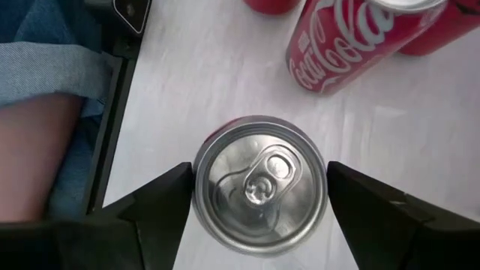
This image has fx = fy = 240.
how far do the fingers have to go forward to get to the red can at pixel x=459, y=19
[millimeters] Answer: Approximately 96 millimeters.
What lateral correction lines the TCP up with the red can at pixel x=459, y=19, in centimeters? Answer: Around 14.7 centimeters to the right.
